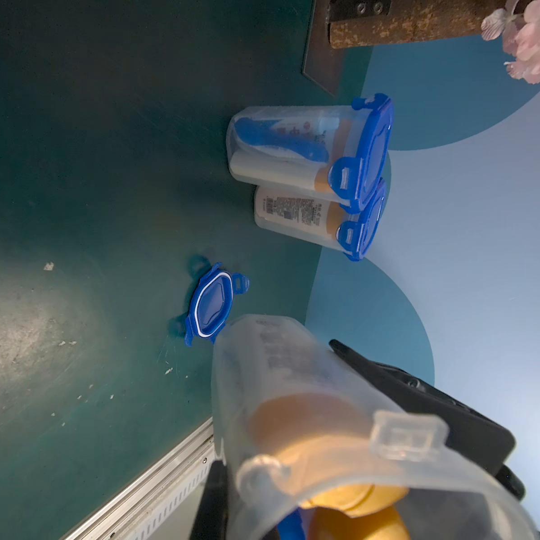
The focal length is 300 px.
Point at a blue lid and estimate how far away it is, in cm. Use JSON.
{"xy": [218, 287], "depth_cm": 38.2}
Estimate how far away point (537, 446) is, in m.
0.60
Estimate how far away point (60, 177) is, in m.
0.19
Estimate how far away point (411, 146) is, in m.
0.62
